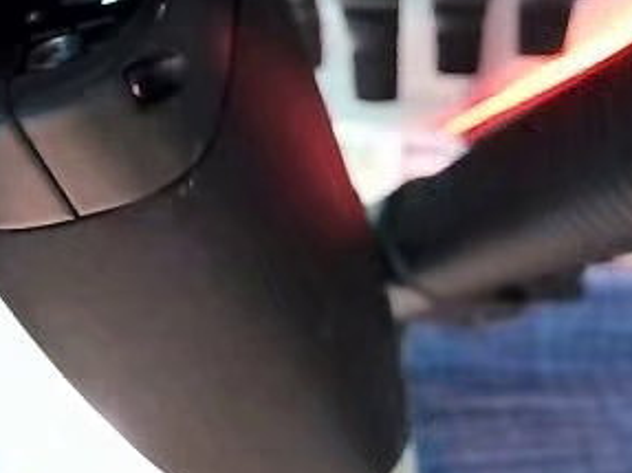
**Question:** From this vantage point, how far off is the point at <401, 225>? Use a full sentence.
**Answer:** Relative to the camera, the point at <401, 225> sits at a depth of 111 mm.

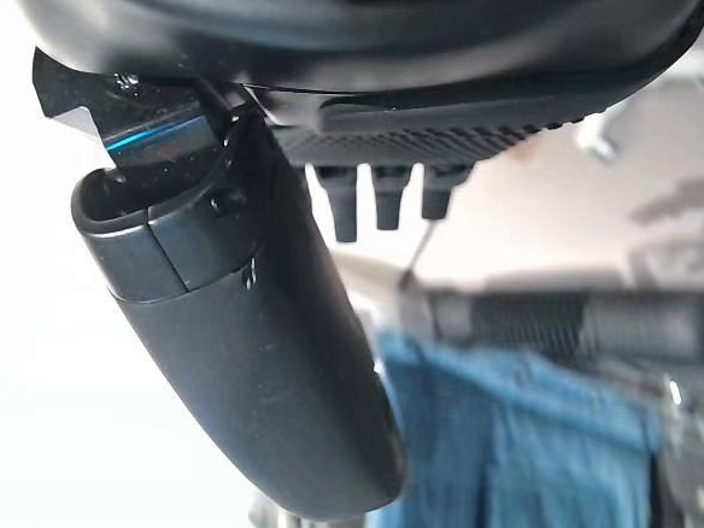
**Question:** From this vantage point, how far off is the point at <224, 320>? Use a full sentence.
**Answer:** Relative to the camera, the point at <224, 320> sits at a depth of 60 mm.

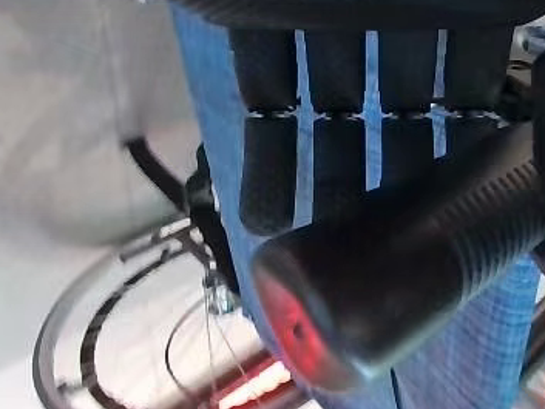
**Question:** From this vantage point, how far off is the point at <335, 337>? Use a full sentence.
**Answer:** Relative to the camera, the point at <335, 337> sits at a depth of 78 mm.

